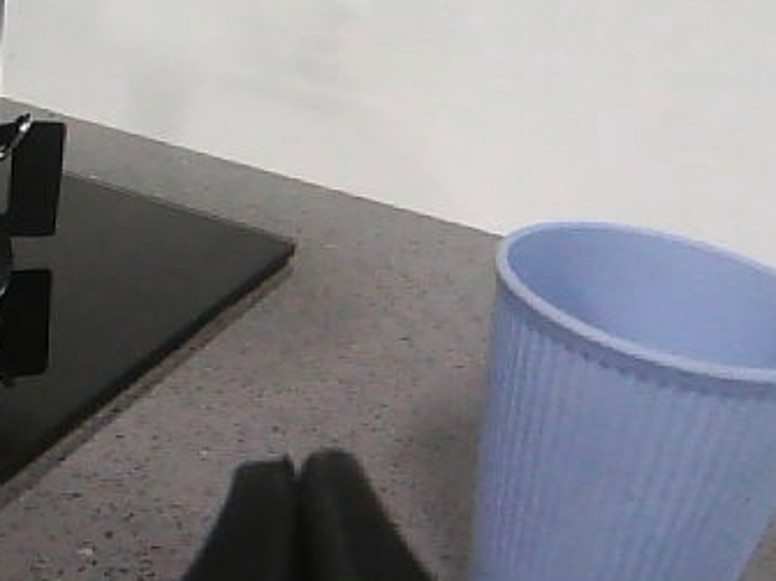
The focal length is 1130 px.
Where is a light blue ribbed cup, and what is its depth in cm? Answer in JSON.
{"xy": [668, 371], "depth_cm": 23.6}
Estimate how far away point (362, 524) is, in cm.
9.4
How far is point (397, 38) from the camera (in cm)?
59.7
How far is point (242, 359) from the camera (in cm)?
43.9
